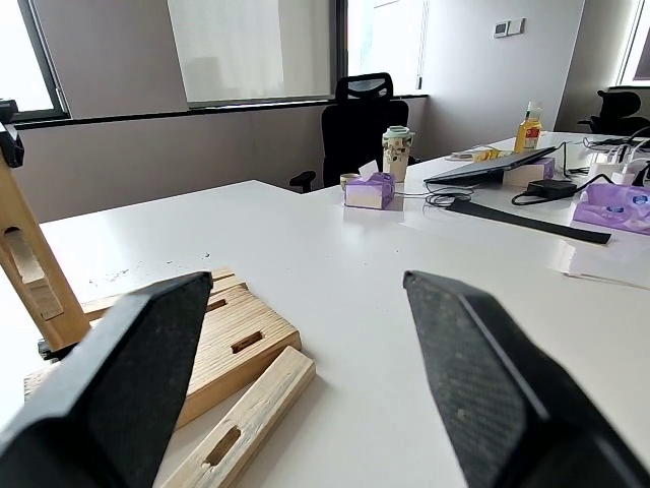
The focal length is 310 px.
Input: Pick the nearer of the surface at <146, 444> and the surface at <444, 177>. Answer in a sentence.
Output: The closer one is the surface at <146, 444>.
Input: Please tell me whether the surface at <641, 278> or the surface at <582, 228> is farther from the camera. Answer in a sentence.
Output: The surface at <582, 228> is further.
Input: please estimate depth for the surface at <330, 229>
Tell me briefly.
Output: 64.4 centimeters.
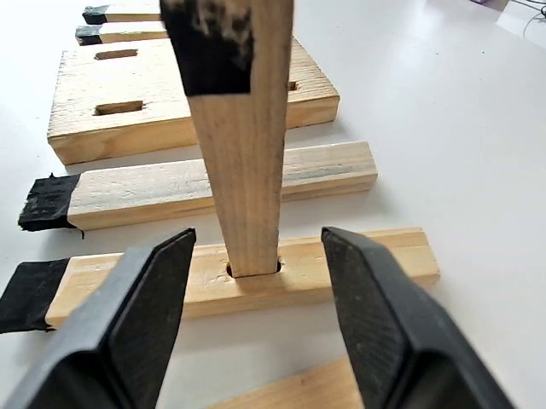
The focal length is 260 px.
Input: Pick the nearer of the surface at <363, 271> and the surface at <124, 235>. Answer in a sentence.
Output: The closer one is the surface at <363, 271>.
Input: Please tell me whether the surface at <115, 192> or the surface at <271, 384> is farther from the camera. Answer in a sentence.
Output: The surface at <115, 192> is further.
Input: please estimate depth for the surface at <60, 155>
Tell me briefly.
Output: 19.0 centimeters.
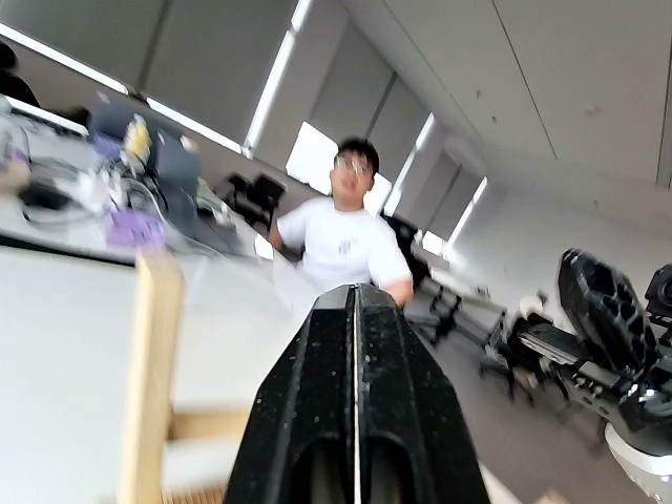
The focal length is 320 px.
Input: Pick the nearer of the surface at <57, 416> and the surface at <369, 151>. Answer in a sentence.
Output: The closer one is the surface at <57, 416>.
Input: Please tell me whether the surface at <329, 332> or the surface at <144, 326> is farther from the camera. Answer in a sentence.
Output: The surface at <144, 326> is further.
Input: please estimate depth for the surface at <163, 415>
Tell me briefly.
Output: 18.7 centimeters.
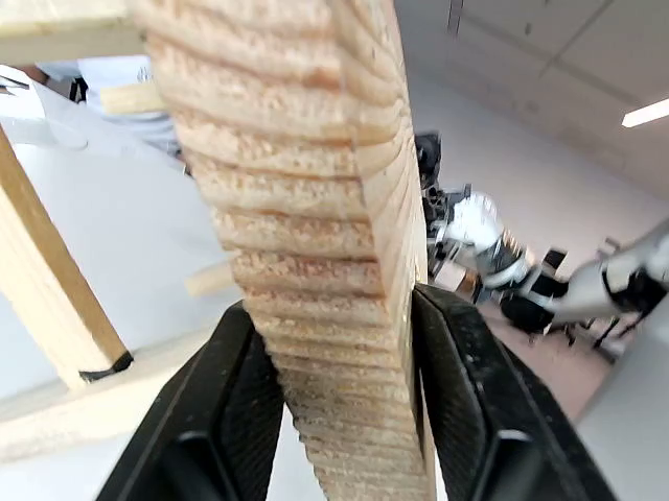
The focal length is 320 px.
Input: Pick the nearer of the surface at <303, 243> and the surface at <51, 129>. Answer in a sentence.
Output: The closer one is the surface at <303, 243>.
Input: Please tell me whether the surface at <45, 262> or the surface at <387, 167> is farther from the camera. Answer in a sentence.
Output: The surface at <45, 262> is further.
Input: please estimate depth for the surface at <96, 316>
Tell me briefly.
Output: 12.4 centimeters.
